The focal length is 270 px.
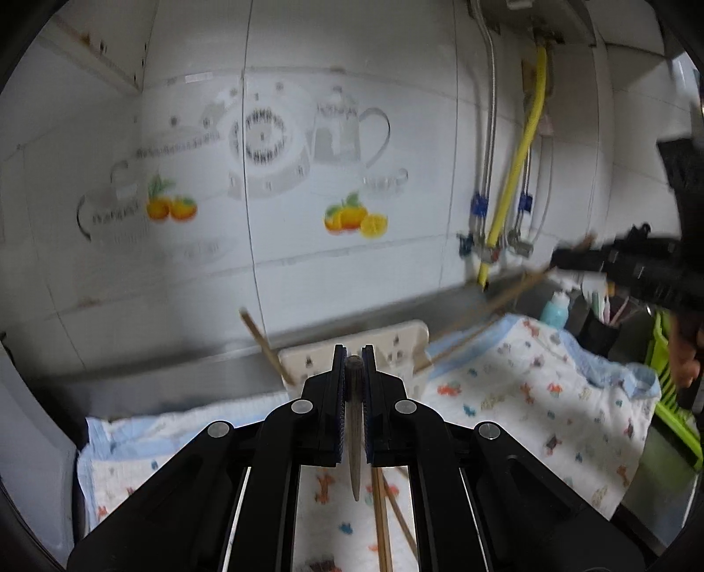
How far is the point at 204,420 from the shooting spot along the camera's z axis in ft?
1.082

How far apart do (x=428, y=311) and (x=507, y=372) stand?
20.9 centimetres

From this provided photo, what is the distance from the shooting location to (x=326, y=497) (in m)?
0.266

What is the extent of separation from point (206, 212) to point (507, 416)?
539mm

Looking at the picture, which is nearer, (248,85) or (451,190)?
(248,85)

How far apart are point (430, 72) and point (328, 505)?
626 millimetres

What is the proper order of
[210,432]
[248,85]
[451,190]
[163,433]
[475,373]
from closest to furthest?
[210,432] < [248,85] < [163,433] < [451,190] < [475,373]

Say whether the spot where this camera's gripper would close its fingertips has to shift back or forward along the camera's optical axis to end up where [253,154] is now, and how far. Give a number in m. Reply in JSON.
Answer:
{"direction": "forward", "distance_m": 0.145}

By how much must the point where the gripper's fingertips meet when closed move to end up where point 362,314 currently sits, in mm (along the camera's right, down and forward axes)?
(13, 14, 319)

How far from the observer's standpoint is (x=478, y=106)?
0.377m

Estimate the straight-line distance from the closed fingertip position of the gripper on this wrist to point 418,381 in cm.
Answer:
24.8

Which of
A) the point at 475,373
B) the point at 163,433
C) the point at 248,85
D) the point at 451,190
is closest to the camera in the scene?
the point at 248,85

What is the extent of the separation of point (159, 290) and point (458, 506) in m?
0.371

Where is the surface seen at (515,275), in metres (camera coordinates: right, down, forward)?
(0.411, -0.025, 0.611)

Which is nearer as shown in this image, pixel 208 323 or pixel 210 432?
pixel 210 432

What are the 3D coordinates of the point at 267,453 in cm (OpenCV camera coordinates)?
(-2.3, 4.4, 5.9)

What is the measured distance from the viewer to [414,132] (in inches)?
13.86

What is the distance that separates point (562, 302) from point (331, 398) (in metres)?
0.635

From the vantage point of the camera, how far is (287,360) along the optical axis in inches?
12.39

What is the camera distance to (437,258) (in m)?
0.484

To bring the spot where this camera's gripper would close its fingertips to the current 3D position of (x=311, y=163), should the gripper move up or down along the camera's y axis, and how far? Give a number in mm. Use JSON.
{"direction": "up", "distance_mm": 186}

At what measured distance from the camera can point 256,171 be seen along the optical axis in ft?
0.941

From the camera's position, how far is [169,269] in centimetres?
28.3

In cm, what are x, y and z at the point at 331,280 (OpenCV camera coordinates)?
(-3.4, -0.7, 40.2)

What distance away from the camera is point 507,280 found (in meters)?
0.599

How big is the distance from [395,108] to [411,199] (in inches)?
5.75

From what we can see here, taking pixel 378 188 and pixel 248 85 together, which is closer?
pixel 248 85
